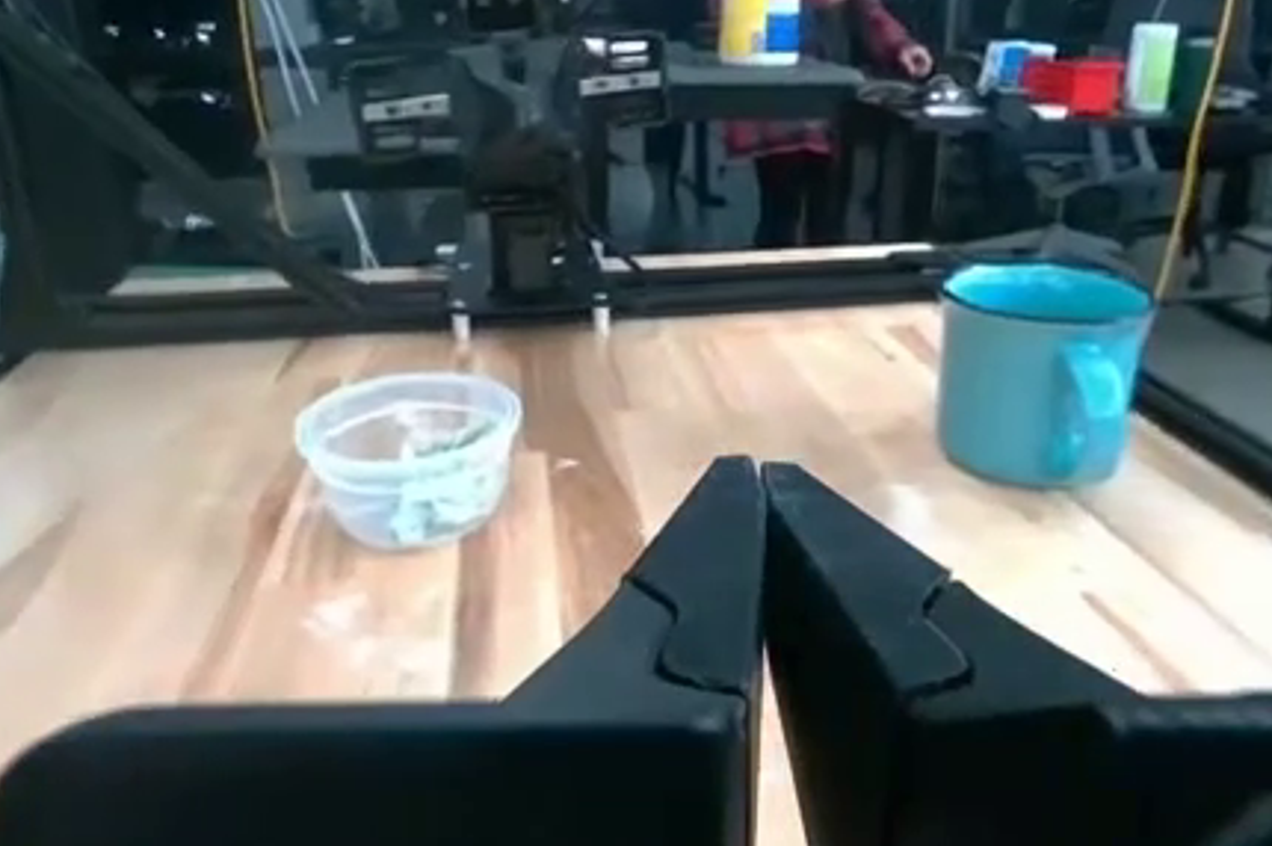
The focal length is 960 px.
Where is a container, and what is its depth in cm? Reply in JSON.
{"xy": [403, 436], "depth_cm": 51.0}
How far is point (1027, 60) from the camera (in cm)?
266.4
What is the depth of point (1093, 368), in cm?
46.0
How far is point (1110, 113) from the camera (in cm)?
254.3
